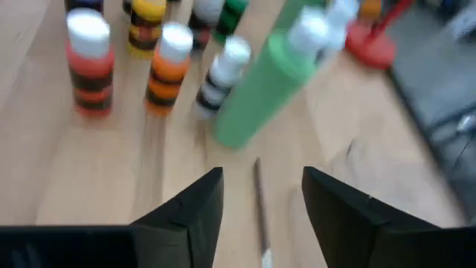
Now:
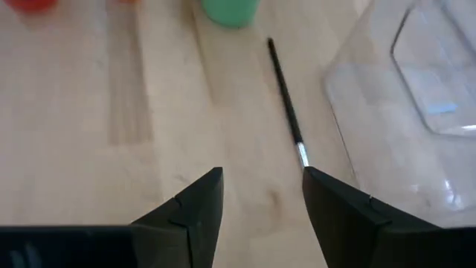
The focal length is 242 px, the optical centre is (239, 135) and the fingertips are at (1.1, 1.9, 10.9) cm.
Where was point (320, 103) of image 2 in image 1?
[286, 219]
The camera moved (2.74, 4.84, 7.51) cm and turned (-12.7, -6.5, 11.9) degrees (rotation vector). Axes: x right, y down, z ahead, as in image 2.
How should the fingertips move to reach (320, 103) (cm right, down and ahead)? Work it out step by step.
In image 1: (286, 219)
Lens distortion: small
Without the rotation = (286, 219) rotated by (12.7, 6.5, -11.9) degrees = (323, 150)
Disparity in y = 150 − 103 = 47 px
Pixels from centre = 150 − 135 = 15 px
Depth = (focal length × move down − pixels from centre × move ahead) ÷ disparity = (242 × 4.84 − 15 × 7.51) ÷ 47 = (1171.28 − 112.65) ÷ 47 = 1058.63 ÷ 47 = 22.5 cm
Right of the camera = (x − centre x) × depth ÷ focal length = (320 − 239) × 22.5 ÷ 242 = 7.5 cm
Down from the camera = (y − centre y) × depth ÷ focal length = (103 − 135) × 22.5 ÷ 242 = -3.0 cm
From the fingertips = (right, down, depth) − fingertips = (7.5, -3.0, 22.5) − (1.1, 1.9, 10.9) = (6.4, -4.9, 11.6) cm
Is that point where the fingertips would close? no
